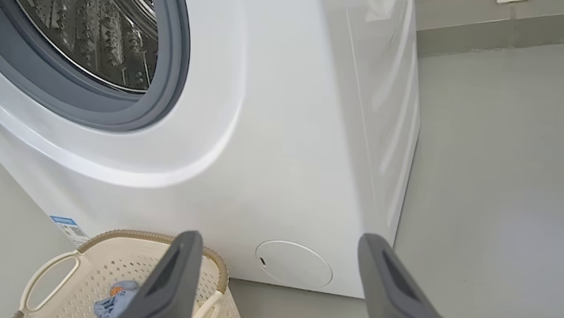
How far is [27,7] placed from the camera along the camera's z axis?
1.627 ft

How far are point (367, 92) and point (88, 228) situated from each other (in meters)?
0.515

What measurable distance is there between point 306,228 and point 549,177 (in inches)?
16.34

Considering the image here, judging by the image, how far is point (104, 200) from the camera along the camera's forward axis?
0.562 metres

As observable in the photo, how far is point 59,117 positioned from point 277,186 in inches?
12.06

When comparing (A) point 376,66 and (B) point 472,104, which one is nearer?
(A) point 376,66

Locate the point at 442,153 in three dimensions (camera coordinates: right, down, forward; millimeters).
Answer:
(283, -9, 716)

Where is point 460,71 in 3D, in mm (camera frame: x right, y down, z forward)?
(403, -197, 919)

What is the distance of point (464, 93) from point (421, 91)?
3.41 inches

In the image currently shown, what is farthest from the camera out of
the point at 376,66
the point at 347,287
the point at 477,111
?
the point at 477,111

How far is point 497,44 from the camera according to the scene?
0.930 m

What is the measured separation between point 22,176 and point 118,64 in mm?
261

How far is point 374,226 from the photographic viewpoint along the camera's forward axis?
1.404 ft

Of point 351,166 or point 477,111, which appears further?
point 477,111

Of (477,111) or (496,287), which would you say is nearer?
(496,287)

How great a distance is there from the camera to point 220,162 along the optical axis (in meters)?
0.421

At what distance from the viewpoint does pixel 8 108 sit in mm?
518

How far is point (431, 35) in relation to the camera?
0.959 m

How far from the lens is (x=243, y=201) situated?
0.451 meters

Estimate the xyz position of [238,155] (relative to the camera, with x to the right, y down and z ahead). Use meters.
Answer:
(-0.044, -0.003, 0.405)

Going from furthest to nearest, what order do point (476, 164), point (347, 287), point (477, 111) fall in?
point (477, 111) → point (476, 164) → point (347, 287)

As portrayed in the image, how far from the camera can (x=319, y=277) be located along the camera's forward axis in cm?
50.0

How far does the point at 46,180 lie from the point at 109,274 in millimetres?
173
